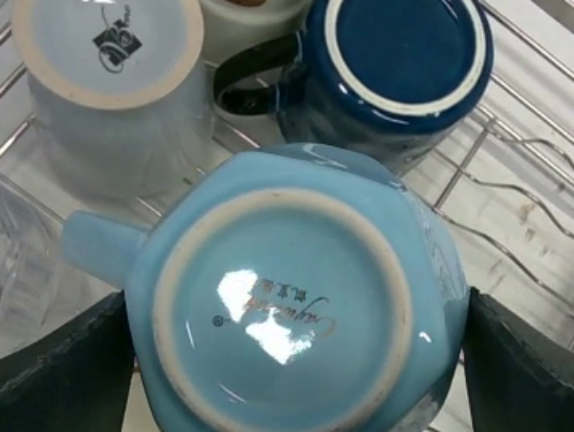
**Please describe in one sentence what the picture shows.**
A gripper with dark fingers grasps an upside-down light blue mug above a metal wire rack, on which a navy mug, a pale cup and other drinkware are also placed.

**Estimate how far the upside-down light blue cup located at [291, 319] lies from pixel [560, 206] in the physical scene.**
317 mm.

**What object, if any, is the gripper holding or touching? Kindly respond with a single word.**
Mug

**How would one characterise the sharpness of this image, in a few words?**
Slightly soft and grainy.

